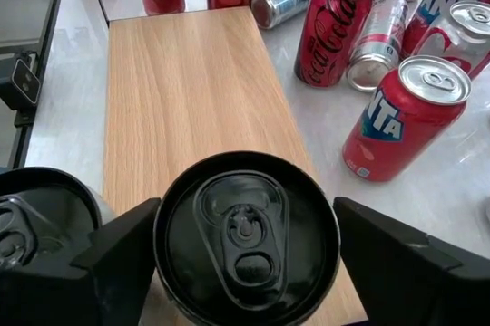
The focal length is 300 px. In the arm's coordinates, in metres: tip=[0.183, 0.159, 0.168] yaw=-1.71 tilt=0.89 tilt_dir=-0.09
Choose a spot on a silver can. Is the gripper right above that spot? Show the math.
Silver can: pixel (374, 59)
Where the gripper would land: (251, 212)
Error right in the image ≈ 0.158 m
Error up in the image ≈ 0.240 m
Image right, in the arm's axes = (cos(yaw), sin(yaw)) = (cos(-1.71), sin(-1.71)) = (-0.139, -0.990)
Image up, in the arm's axes = (-sin(yaw), cos(yaw)) = (0.990, -0.139)
Move = error right × image right + error up × image up = 0.158 × (-0.139, -0.990) + 0.240 × (0.990, -0.139) = (0.216, -0.190) m
Goal = tip + move = (0.183, 0.159) + (0.216, -0.190) = (0.399, -0.031) m
Distance to move = √(0.216² + (-0.190)²) = 0.288 m
Lined up (within 0.02 m)? 0.288 ≥ 0.02, so no
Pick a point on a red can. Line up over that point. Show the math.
Red can: pixel (416, 105)
Where the gripper would land: (251, 212)
Error right in the image ≈ 0.133 m
Error up in the image ≈ 0.112 m
Image right, in the arm's axes = (cos(yaw), sin(yaw)) = (cos(-1.71), sin(-1.71)) = (-0.139, -0.990)
Image up, in the arm's axes = (-sin(yaw), cos(yaw)) = (0.990, -0.139)
Move = error right × image right + error up × image up = 0.133 × (-0.139, -0.990) + 0.112 × (0.990, -0.139) = (0.092, -0.147) m
Goal = tip + move = (0.183, 0.159) + (0.092, -0.147) = (0.275, 0.012) m
Distance to move = √(0.092² + (-0.147)²) = 0.173 m
Lined up before the move (within 0.02 m)? 0.173 ≥ 0.02, so no
